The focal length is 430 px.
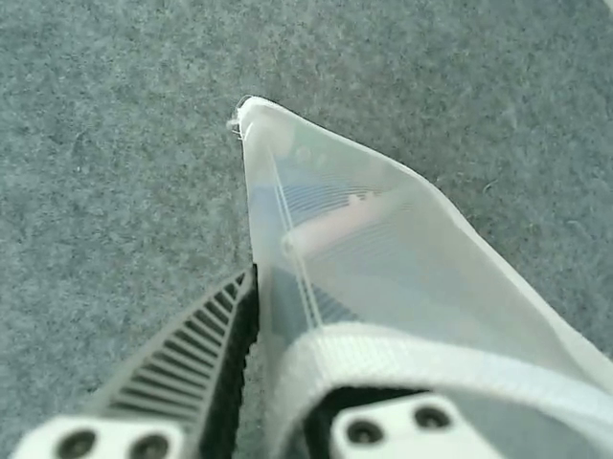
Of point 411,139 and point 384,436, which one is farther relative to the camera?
point 411,139

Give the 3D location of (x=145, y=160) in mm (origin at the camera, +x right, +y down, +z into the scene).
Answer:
(-89, -41, 241)

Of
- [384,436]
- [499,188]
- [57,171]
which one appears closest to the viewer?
[384,436]

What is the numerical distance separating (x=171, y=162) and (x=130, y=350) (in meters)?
0.110

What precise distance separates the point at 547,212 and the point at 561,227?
15 millimetres

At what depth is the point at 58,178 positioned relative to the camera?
232mm

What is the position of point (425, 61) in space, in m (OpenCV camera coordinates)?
(0.075, -0.107, 0.268)

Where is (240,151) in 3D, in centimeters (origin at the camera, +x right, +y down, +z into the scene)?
(-3.7, -4.8, 25.2)

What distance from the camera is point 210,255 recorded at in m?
0.253

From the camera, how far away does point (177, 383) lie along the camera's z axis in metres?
0.087

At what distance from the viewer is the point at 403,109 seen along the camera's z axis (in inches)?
10.57

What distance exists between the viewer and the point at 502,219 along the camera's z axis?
0.286 meters

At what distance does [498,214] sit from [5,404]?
1.031 feet

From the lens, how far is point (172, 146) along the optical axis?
0.799 ft

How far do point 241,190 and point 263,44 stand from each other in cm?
8.5

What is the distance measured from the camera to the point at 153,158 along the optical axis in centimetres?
24.2

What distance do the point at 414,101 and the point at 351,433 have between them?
0.777 ft

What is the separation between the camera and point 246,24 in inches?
9.69

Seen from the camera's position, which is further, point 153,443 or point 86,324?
point 86,324

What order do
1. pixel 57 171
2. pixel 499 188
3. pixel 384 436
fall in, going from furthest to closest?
pixel 499 188, pixel 57 171, pixel 384 436

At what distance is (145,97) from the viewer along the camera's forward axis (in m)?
0.238

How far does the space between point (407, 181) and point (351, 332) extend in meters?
0.195

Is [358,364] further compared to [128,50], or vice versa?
[128,50]
